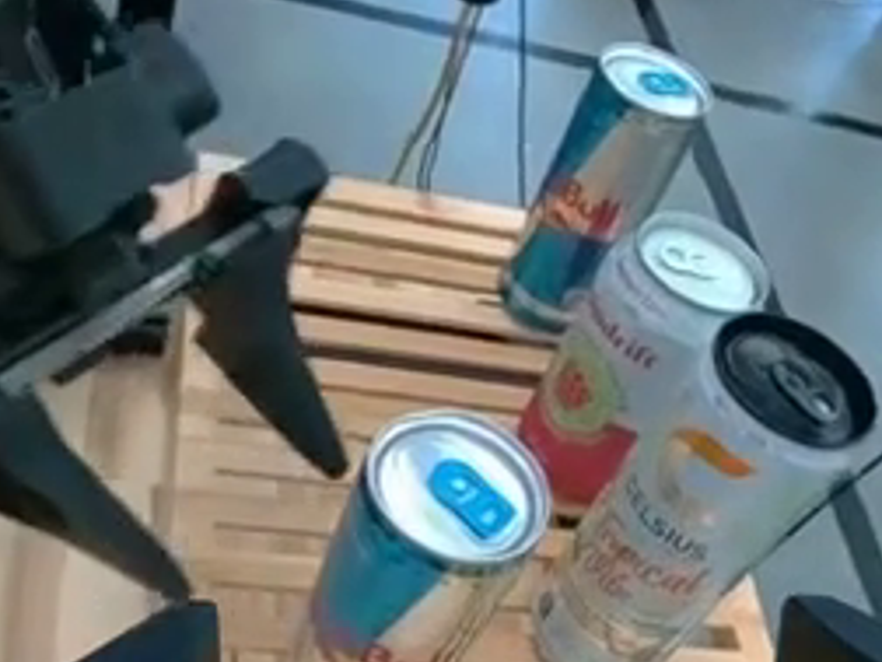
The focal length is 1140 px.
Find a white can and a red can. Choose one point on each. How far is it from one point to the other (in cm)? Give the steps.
White can: pixel (736, 467), depth: about 33.8 cm
Red can: pixel (680, 278), depth: about 42.3 cm
Gap in the image plane: about 6.9 cm
Depth gap = 42.3 - 33.8 = 8.5 cm
Distance = sqrt(gap in the image plane^2 + depth gap^2) = sqrt(6.9^2 + 8.5^2) = 10.9 cm
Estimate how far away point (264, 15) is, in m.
2.51
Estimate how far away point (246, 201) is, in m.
0.36
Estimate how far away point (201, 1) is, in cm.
248.7
